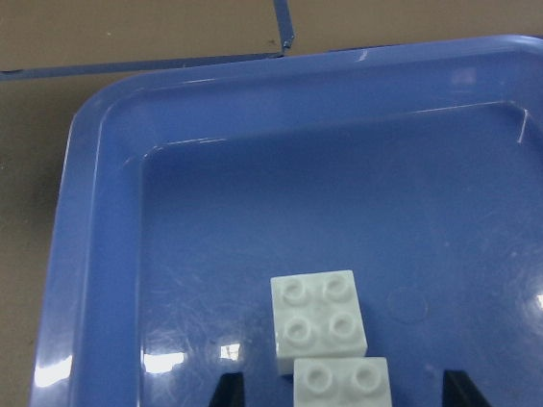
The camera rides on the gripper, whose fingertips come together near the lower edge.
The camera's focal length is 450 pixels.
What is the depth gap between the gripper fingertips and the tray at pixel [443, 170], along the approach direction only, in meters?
About 0.081 meters.
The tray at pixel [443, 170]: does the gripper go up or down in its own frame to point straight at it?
Up.
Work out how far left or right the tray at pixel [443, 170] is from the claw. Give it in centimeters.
Right: 5.7 centimeters.
